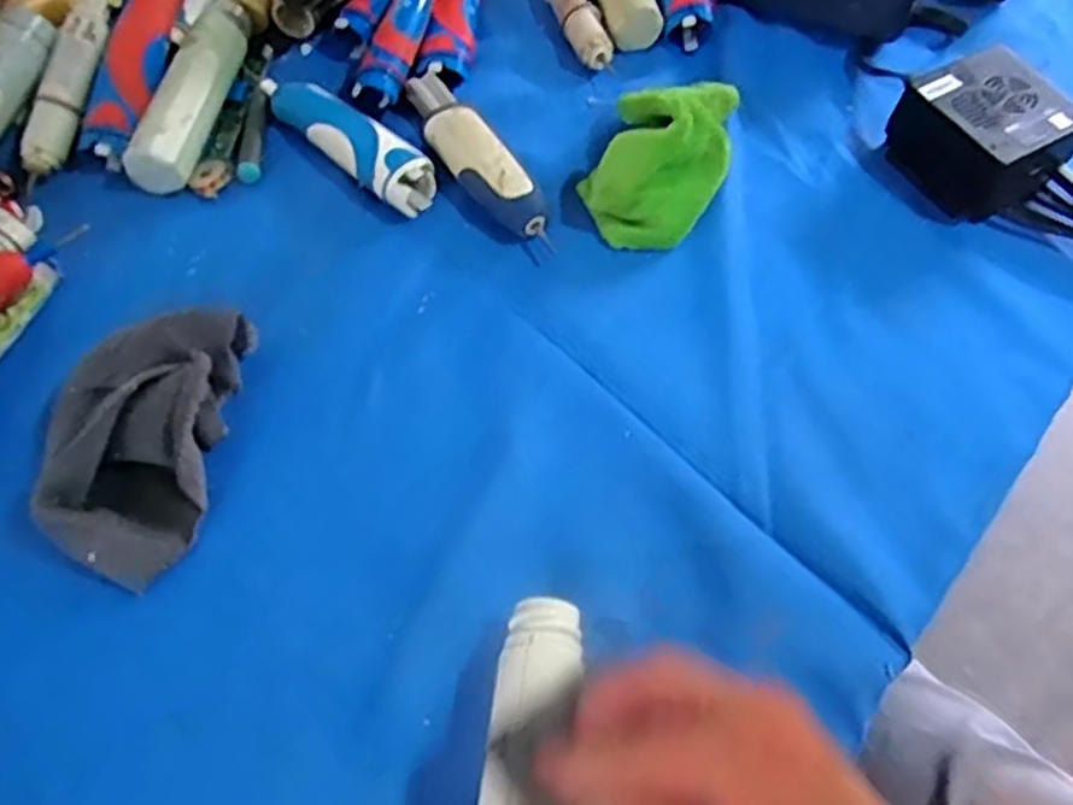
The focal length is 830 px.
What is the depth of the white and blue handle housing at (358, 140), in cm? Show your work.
Edges: (260, 82), (432, 202)
Real span ≈ 12.4 cm
Span in pixels = sqrt((432 - 260)^2 + (202 - 82)^2) = 210 px
Depth = focal length * real span / span in pixels = 830 * 12.4 / 210 = 49.0 cm
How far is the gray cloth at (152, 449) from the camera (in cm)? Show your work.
Edges: (213, 307), (131, 591)
Real span ≈ 13.7 cm
Span in pixels = sqrt((213 - 131)^2 + (591 - 307)^2) = 296 px
Depth = focal length * real span / span in pixels = 830 * 13.7 / 296 = 38.4 cm
